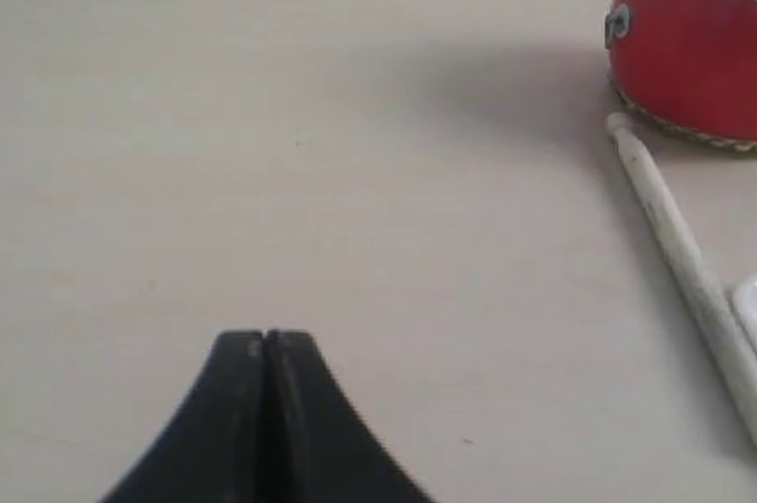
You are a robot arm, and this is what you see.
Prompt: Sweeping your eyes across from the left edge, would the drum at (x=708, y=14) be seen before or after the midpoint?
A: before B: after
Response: B

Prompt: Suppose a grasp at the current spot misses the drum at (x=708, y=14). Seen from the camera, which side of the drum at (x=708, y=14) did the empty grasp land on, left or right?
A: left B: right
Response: A

